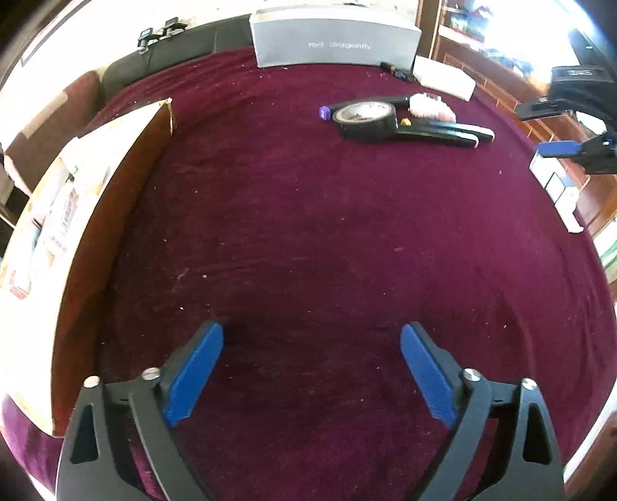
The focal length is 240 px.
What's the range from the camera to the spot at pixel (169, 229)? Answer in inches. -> 5.8in.
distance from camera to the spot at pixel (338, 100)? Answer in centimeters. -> Around 23.1cm.
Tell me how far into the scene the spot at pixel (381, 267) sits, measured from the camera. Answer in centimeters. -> Around 13.2cm.
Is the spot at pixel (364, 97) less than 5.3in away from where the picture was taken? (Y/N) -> N
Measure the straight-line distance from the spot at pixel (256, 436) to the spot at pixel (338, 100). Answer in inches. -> Looks like 12.4in.
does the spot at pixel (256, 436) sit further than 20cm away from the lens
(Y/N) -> N
